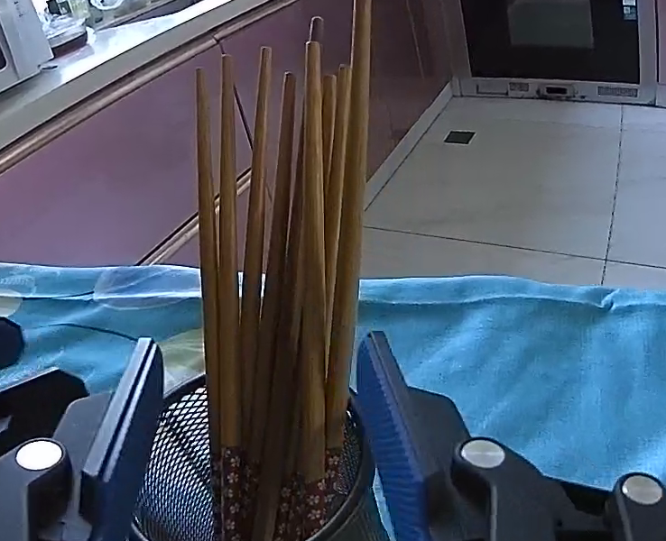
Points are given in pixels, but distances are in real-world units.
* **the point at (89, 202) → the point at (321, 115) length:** 0.804 meters
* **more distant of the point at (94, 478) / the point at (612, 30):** The point at (612, 30)
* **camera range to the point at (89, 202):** 0.868 meters
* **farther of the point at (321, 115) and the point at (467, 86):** The point at (467, 86)
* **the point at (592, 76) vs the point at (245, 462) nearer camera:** The point at (245, 462)
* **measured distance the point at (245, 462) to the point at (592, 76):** 2.290 meters
